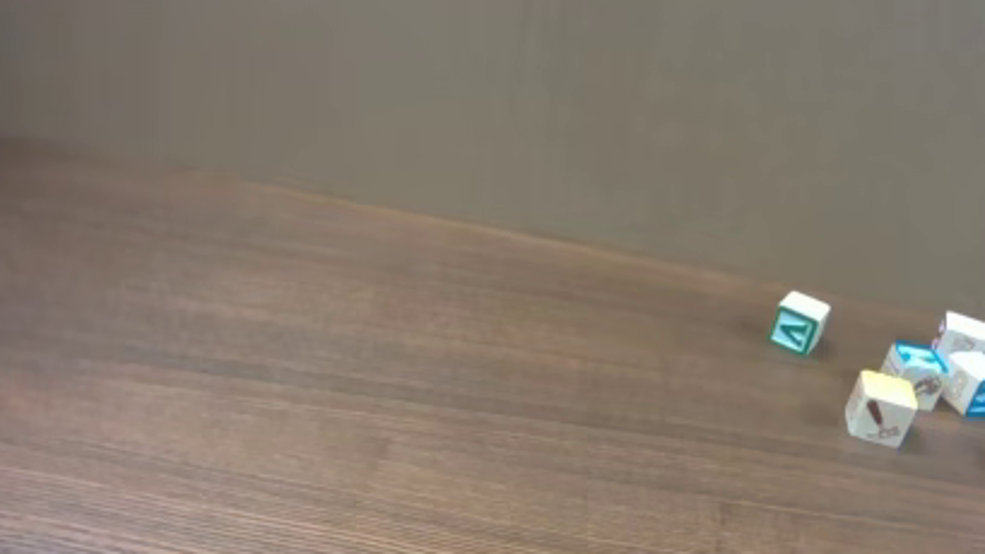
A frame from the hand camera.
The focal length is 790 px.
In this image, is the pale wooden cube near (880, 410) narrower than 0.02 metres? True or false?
false

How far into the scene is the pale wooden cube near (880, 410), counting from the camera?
The camera is 0.449 metres from the pale wooden cube near (880, 410).

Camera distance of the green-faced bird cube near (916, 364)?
Somewhere near 0.488 metres.

